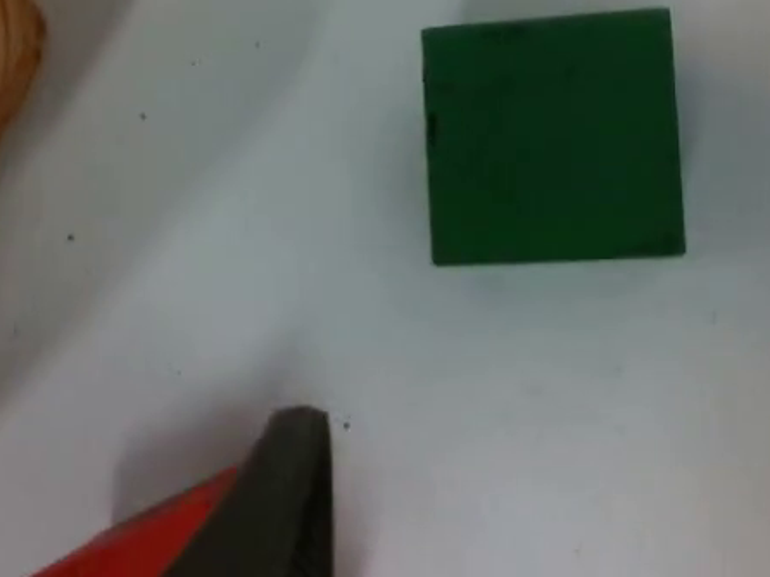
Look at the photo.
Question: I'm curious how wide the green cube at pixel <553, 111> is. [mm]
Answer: 49 mm

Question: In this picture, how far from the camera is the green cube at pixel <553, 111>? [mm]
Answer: 210 mm

